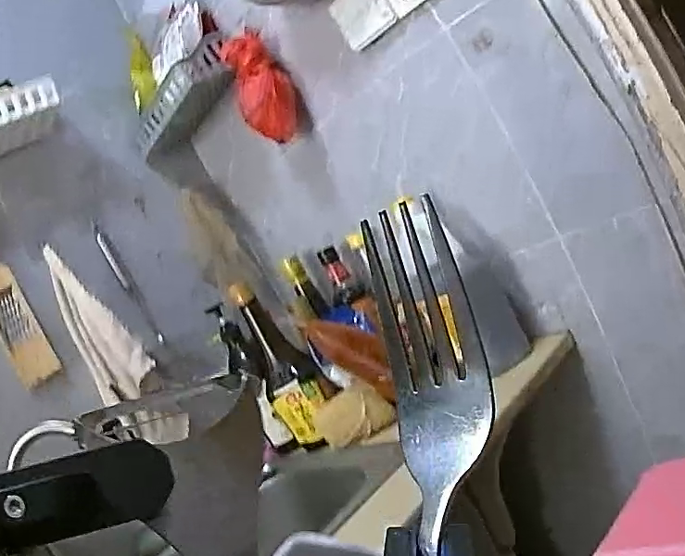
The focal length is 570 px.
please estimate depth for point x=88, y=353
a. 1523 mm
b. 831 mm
b
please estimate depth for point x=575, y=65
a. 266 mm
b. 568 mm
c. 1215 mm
b
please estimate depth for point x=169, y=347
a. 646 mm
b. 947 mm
b
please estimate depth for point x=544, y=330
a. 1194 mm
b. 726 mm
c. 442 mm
b
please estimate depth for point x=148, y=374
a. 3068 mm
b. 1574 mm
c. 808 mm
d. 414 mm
c
